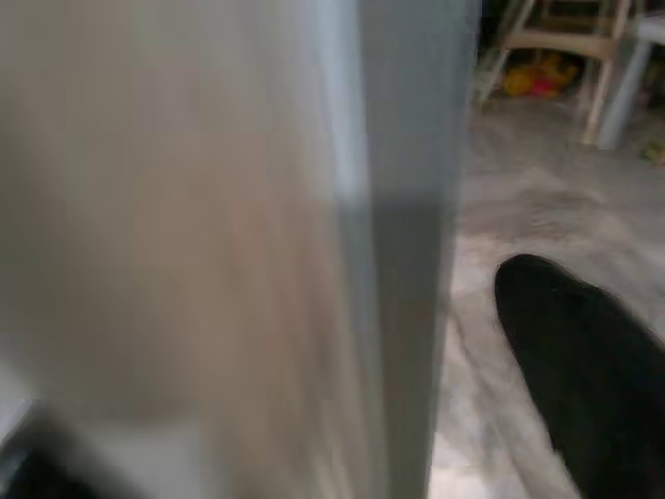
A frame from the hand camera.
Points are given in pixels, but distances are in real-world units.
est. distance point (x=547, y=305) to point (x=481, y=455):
86.9 centimeters
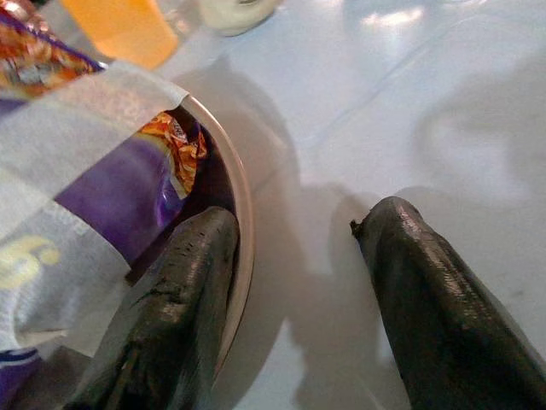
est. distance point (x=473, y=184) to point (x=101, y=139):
11.3 centimeters
